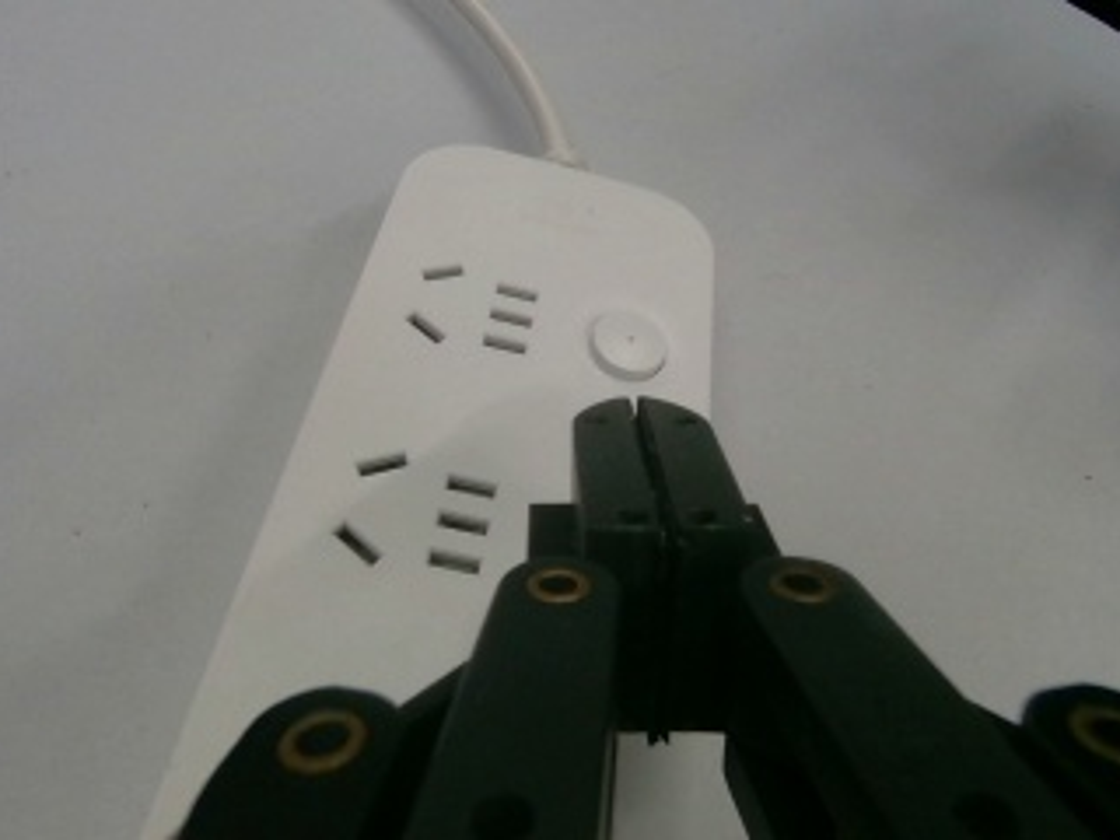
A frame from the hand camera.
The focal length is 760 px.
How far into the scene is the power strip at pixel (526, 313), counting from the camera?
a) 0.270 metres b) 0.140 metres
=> b)
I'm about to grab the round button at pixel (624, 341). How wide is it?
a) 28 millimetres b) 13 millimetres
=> b)
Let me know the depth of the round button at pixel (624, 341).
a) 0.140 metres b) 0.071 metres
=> a)
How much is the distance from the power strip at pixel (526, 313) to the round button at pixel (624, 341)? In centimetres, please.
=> 1.9 centimetres
